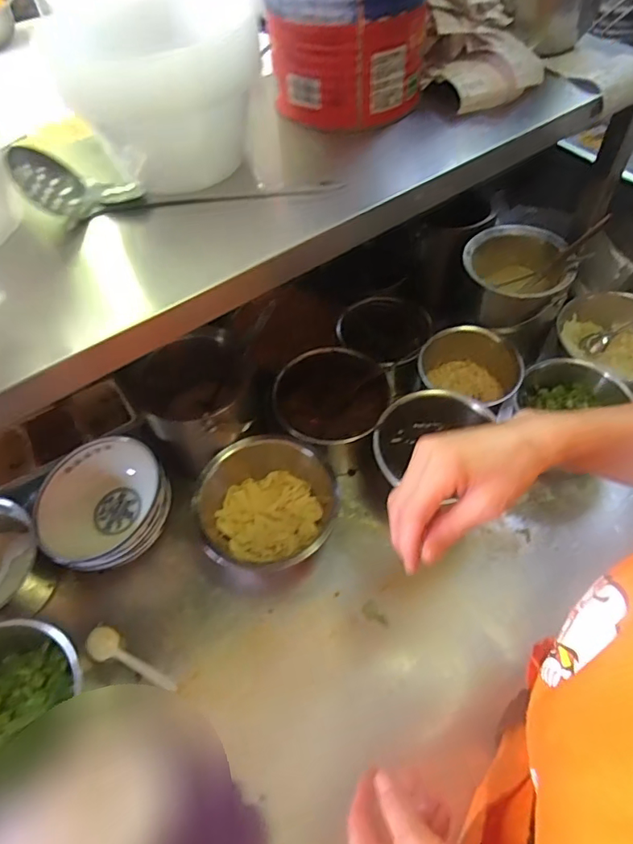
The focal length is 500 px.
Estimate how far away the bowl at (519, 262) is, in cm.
74.5
